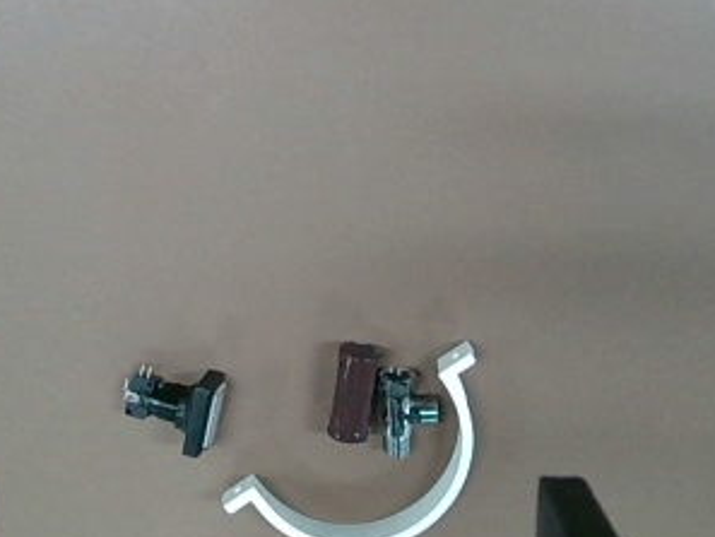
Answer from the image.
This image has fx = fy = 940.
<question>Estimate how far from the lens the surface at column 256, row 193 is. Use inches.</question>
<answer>23.8</answer>
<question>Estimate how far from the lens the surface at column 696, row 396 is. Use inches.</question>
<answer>25.9</answer>
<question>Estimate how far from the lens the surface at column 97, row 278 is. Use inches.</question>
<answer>24.3</answer>
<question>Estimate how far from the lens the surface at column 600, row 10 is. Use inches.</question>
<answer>22.9</answer>
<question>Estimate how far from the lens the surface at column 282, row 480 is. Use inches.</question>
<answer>26.1</answer>
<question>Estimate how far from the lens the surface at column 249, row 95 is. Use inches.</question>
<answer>23.1</answer>
